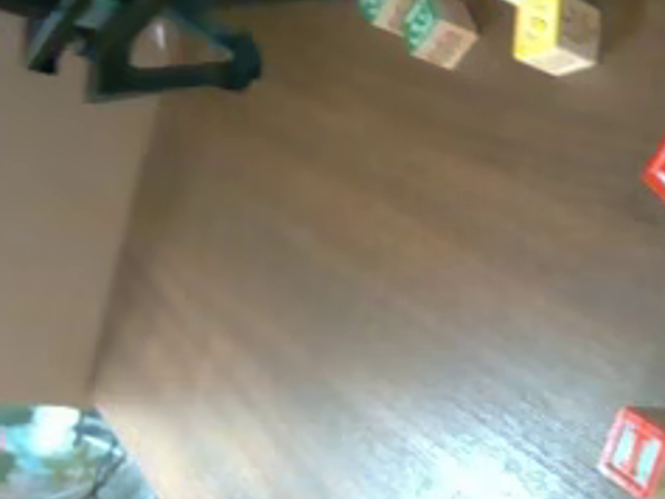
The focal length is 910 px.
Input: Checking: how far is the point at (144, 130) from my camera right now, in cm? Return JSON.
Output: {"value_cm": 99.6}
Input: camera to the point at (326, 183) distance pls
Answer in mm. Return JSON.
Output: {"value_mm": 678}
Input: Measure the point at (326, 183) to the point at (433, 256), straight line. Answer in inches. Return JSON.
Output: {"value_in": 5.8}
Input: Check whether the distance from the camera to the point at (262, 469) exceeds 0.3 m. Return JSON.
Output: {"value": true}
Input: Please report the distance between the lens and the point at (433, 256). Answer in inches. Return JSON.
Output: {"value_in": 21.8}
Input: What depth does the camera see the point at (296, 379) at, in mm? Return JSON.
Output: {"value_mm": 671}
